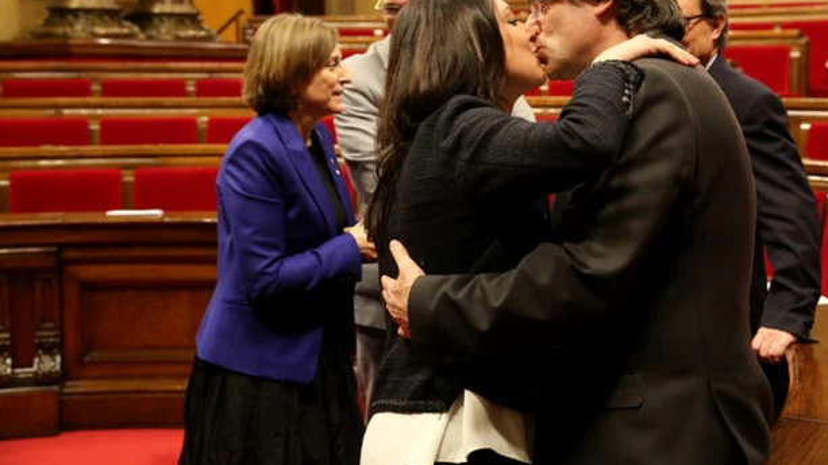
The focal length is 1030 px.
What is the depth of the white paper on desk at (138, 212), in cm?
301.2
